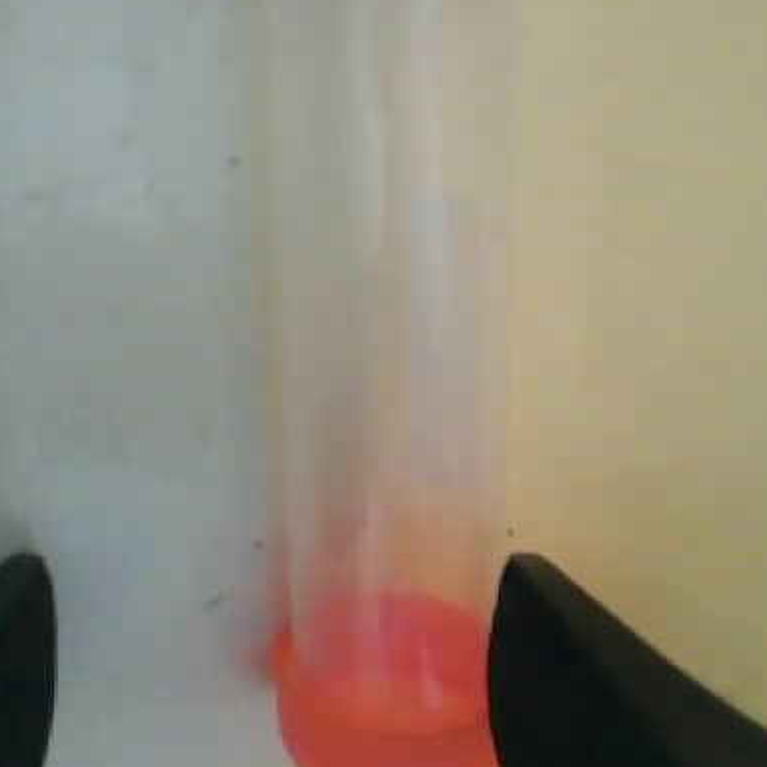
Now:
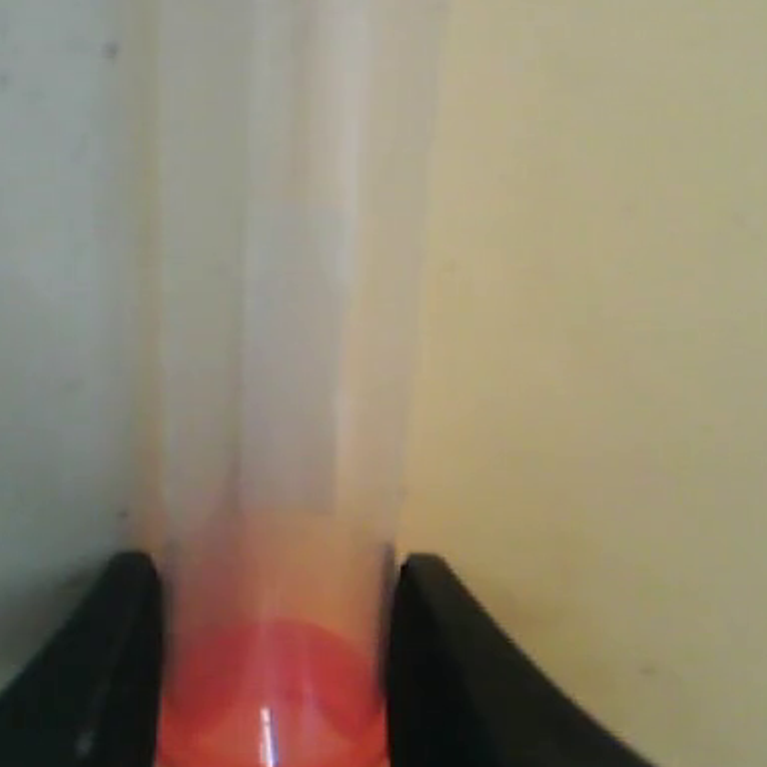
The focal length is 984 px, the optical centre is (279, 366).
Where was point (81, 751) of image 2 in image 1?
on the gripper
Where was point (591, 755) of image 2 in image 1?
on the gripper
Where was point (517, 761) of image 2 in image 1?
on the gripper
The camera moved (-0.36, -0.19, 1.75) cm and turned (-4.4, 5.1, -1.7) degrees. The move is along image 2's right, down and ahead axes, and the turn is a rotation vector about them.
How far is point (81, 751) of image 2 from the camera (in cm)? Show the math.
In image 1: it moves with the camera, so can't triangulate
Estimated depth ≈ 7.6 cm
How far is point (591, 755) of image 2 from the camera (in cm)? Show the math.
In image 1: it moves with the camera, so can't triangulate
Estimated depth ≈ 7.6 cm
